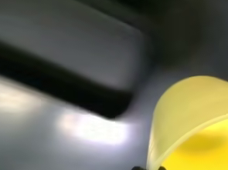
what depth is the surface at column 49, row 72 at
0.236 meters
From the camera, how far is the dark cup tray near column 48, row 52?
0.232 meters
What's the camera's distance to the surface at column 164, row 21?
0.233 meters
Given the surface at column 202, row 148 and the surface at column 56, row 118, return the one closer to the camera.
the surface at column 202, row 148
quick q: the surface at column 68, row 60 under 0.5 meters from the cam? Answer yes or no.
yes
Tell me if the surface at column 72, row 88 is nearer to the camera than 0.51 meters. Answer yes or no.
yes
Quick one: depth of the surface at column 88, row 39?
0.231 meters
